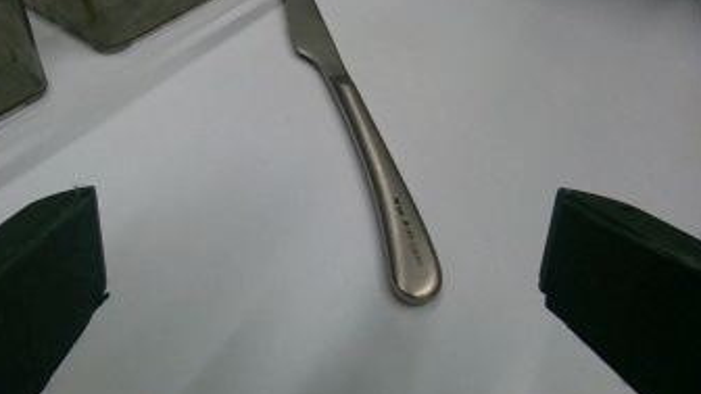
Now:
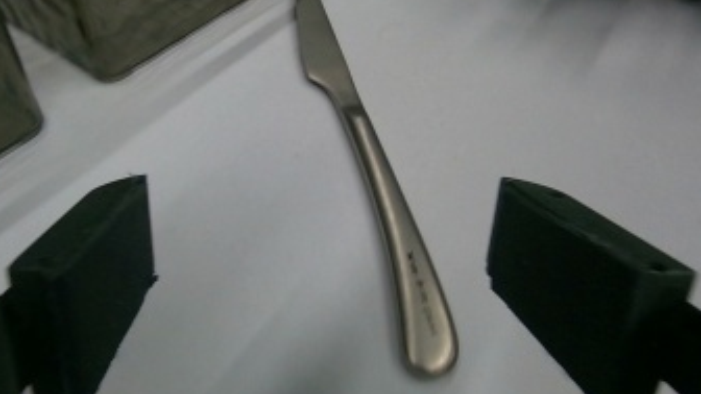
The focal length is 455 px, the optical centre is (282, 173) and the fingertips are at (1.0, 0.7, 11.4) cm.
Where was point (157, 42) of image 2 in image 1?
[154, 19]
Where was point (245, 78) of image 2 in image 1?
[237, 52]
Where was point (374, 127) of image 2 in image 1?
[361, 95]
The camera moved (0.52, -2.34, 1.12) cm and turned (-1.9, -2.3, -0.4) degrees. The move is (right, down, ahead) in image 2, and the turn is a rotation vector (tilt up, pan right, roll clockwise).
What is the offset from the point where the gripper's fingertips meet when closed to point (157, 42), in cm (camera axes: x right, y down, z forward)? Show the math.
In image 1: (154, 19)
Lens distortion: small
With the camera's turn undone = (154, 19) rotated by (1.9, 2.3, 0.4) degrees = (173, 3)
Parallax in y = 3 - 42 = -39 px
Pixels from centre = 3 - 173 = -170 px
Depth = (focal length × move down - pixels from centre × move ahead) / parallax = (455 × (-2.34) - (-170) × 1.12) / (-39) = (-1064.7 - (-190.4)) / (-39) = -874.3 / (-39) = 22.4 cm
Right of the camera = (x - centre x) × depth / focal length = (157 - 282) × 22.4 / 455 = -6.2 cm
Down from the camera = (y - centre y) × depth / focal length = (42 - 173) × 22.4 / 455 = -6.4 cm
Offset = (right, down, depth) - fingertips = (-6.2, -6.4, 22.4) - (1.0, 0.7, 11.4) = (-7.2, -7.1, 11.0) cm
Between the fingers? no
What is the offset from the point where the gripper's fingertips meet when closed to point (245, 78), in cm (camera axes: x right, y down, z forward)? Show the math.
In image 1: (237, 52)
Lens distortion: small
With the camera's turn undone = (237, 52) rotated by (1.9, 2.3, 0.4) degrees = (256, 36)
Parallax in y = 36 - 78 = -42 px
Pixels from centre = 36 - 173 = -137 px
Depth = (focal length × move down - pixels from centre × move ahead) / parallax = (455 × (-2.34) - (-137) × 1.12) / (-42) = (-1064.7 - (-153.44)) / (-42) = -911.26 / (-42) = 21.7 cm
Right of the camera = (x - centre x) × depth / focal length = (245 - 282) × 21.7 / 455 = -1.8 cm
Down from the camera = (y - centre y) × depth / focal length = (78 - 173) × 21.7 / 455 = -4.5 cm
Offset = (right, down, depth) - fingertips = (-1.8, -4.5, 21.7) - (1.0, 0.7, 11.4) = (-2.8, -5.2, 10.3) cm
Between the fingers? no
